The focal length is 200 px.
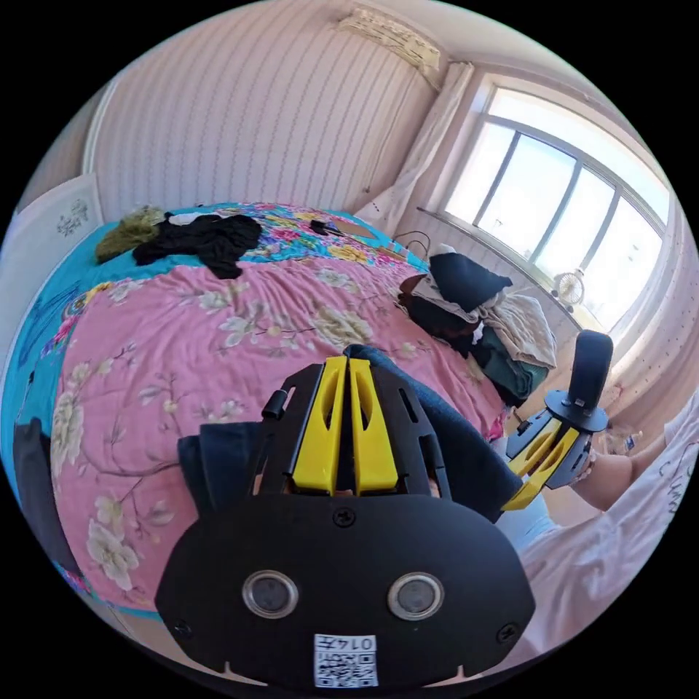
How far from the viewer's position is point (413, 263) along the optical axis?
1.272 m

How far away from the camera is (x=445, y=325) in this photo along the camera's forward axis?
68.0 centimetres

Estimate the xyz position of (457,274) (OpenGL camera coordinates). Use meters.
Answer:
(0.367, 0.289, -0.635)

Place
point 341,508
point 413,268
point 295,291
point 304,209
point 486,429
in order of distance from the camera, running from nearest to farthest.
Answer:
point 341,508 < point 486,429 < point 295,291 < point 413,268 < point 304,209

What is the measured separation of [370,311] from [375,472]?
654 mm

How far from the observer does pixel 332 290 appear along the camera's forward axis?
2.253ft

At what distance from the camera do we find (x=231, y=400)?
340 mm

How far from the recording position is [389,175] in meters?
1.625

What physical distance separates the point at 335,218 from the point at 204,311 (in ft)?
4.909

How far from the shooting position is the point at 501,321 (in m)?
0.637

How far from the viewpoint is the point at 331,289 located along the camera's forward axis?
2.257ft

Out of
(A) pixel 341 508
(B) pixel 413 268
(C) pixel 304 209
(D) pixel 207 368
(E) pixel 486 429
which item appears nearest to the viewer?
(A) pixel 341 508

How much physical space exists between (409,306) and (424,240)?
5.288ft

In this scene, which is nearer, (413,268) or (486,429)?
(486,429)

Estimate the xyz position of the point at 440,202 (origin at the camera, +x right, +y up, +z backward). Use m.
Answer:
(0.913, 1.618, -1.666)

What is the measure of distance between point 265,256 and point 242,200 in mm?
1181

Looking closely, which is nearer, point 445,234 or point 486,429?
point 486,429

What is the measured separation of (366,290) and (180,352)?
0.643m

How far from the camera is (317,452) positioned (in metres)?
0.068

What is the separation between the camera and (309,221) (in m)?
1.244

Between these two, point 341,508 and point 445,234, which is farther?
point 445,234

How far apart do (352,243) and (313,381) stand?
1.288 metres

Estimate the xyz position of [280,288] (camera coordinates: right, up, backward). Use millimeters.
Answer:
(-232, 216, -606)
